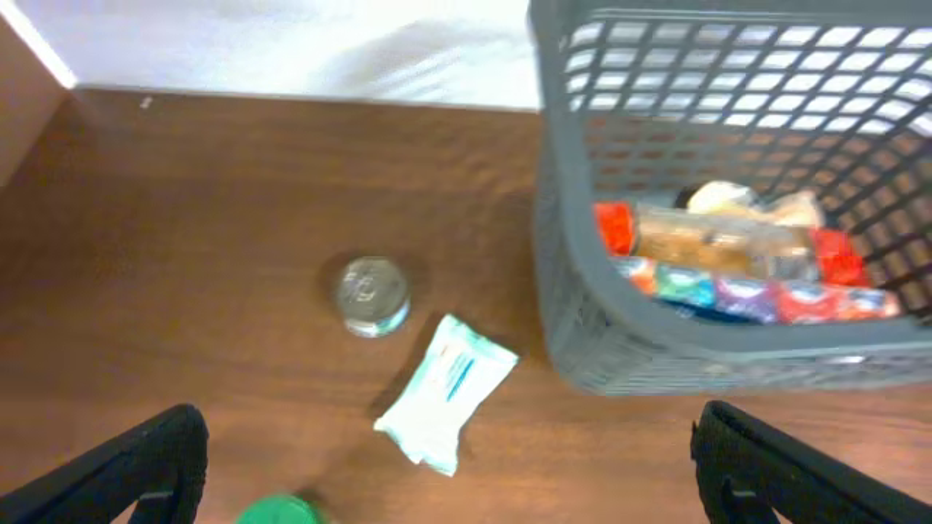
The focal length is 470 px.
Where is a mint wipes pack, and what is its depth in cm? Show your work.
Location: (468, 364)
Opposite edges: (408, 457), (481, 337)
Span in the image = √((481 − 408)² + (457 − 337)²) = 140 px
Physical span ≈ 13.2 cm
Distance = focal length × physical span / span in the image = 470 × 13.2 / 140 = 44.3 cm
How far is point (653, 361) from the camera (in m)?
0.286
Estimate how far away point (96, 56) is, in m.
0.607
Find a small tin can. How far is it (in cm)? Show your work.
Location: (373, 299)
Opposite edges: (372, 256), (372, 336)
Span in the image = 336 − 256 = 80 px
Physical span ≈ 8.3 cm
Distance = focal length × physical span / span in the image = 470 × 8.3 / 80 = 48.8 cm
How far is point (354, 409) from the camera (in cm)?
45.5
